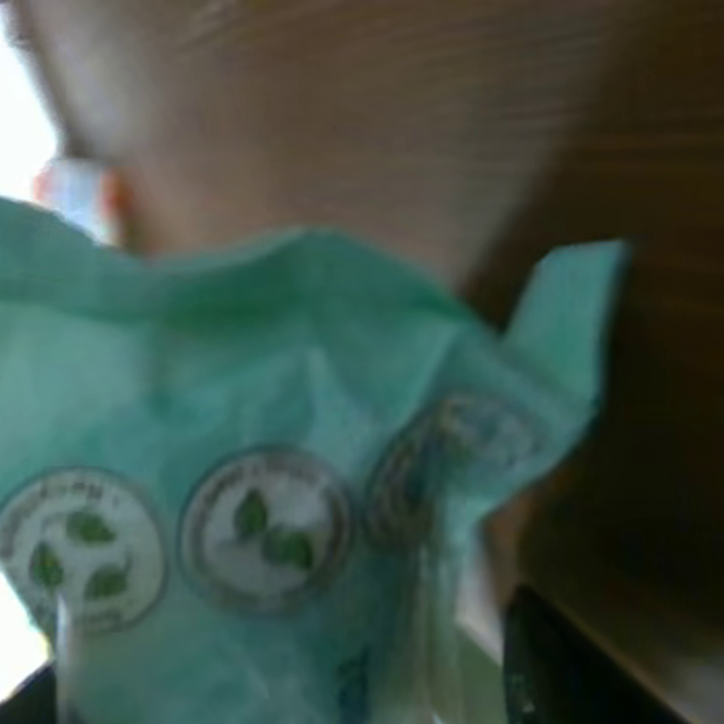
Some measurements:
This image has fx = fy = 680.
Question: relative position of the green packet wrt fingertips in gripper coords
(in meters) Format: JSON Positive means right and down and forward.
Answer: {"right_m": -0.010, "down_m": -0.038, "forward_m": -0.014}

